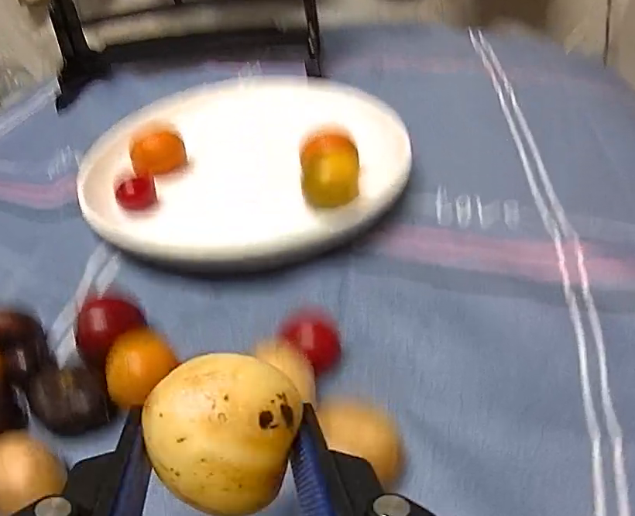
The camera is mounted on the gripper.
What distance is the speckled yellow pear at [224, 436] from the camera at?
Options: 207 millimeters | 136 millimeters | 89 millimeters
89 millimeters
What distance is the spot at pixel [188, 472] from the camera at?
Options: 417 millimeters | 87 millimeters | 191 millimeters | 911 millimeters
87 millimeters
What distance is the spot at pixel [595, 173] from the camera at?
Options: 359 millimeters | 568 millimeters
359 millimeters
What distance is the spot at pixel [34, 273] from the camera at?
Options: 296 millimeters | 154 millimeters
296 millimeters
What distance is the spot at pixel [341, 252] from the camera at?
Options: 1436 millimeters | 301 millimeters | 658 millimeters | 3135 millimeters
301 millimeters
